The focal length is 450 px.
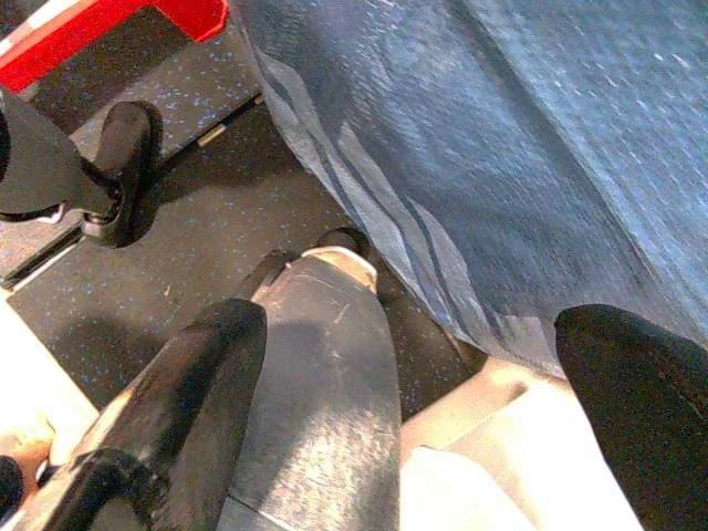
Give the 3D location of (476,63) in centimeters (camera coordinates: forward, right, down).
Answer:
(11.9, 3.2, -5.2)

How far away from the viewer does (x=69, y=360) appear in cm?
64.2

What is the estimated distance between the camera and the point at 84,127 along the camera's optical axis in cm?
58.6

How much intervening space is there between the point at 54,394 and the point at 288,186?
1.538ft

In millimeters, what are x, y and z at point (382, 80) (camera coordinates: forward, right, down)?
(164, 10, -66)

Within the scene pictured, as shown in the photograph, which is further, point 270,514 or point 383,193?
point 383,193

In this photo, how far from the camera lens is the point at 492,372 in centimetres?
62.7

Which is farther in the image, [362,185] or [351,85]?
[362,185]

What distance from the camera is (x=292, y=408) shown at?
0.363 ft

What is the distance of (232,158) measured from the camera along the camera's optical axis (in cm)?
59.6

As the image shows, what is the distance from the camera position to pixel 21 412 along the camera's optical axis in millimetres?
679

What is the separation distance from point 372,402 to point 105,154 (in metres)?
0.560

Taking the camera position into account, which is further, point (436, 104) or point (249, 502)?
point (436, 104)

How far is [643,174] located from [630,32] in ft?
0.102

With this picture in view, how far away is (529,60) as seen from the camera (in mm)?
102

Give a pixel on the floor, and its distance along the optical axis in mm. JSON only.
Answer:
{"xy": [210, 210], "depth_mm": 606}

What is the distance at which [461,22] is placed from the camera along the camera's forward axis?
0.113 metres

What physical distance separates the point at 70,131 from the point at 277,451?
0.642 meters
